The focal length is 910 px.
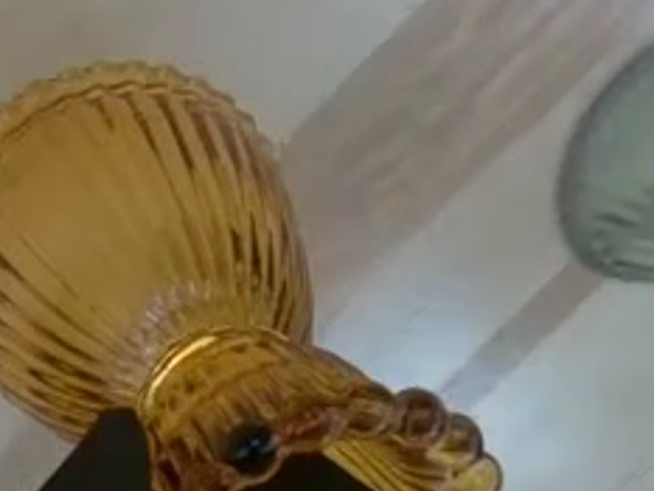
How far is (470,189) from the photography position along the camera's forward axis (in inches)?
9.47

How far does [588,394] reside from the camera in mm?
289

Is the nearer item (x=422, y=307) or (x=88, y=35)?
(x=88, y=35)

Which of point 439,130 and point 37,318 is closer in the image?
point 37,318

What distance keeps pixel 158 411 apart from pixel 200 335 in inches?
0.44

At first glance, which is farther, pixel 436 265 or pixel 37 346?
pixel 436 265

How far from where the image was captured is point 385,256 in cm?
23.8

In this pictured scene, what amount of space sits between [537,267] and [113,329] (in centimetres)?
17.1

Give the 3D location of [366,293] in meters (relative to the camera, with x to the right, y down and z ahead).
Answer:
(0.009, 0.012, 0.240)

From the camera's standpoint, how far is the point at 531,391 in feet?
0.912

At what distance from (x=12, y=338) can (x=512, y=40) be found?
154 mm

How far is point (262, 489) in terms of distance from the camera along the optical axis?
0.277 ft

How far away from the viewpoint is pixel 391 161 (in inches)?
8.96

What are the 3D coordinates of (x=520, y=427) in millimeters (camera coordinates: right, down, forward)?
(54, 54, 283)

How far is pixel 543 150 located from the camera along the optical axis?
0.808 feet

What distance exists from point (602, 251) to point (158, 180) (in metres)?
0.173

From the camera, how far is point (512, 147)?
0.241m

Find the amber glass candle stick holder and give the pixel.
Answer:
[116,234]
